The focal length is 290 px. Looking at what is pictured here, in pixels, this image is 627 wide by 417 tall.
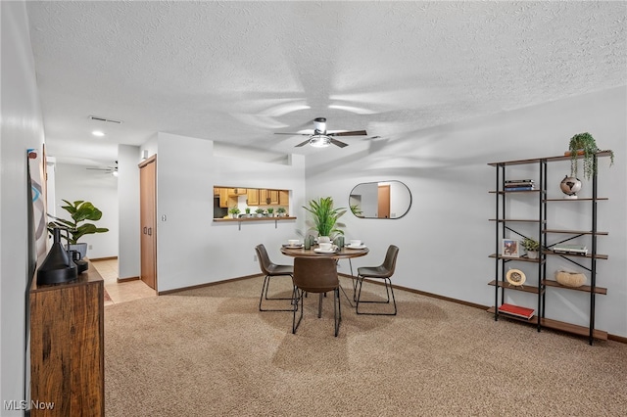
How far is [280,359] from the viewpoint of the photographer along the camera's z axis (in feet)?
8.16

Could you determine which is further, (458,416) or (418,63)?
(418,63)

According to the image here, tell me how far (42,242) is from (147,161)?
8.38 feet

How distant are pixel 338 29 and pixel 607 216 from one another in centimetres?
318

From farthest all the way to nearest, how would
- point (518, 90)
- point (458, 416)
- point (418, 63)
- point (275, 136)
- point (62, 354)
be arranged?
point (275, 136)
point (518, 90)
point (418, 63)
point (458, 416)
point (62, 354)

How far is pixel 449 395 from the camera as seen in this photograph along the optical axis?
2.03 meters

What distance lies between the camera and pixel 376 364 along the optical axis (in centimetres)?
241

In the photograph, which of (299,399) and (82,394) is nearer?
(82,394)

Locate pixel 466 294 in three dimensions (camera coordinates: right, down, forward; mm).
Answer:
(2036, 1138, 3885)

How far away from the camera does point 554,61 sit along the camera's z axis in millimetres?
2348

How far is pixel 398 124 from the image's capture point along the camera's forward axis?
13.5 feet

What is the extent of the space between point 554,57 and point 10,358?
3.65 metres

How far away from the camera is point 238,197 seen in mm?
7391

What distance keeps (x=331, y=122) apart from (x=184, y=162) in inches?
94.9

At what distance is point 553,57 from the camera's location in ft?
7.51

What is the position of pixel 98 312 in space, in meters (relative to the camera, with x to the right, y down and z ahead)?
(-1.15, 0.56, 1.56)

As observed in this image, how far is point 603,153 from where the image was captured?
274 centimetres

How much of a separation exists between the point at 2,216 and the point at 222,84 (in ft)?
6.92

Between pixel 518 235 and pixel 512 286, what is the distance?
0.62 m

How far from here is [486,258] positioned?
147 inches

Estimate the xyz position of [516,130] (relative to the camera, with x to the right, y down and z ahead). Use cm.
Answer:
(241, -92, 347)

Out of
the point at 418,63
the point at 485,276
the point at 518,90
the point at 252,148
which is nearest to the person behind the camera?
the point at 418,63

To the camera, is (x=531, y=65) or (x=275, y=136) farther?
(x=275, y=136)
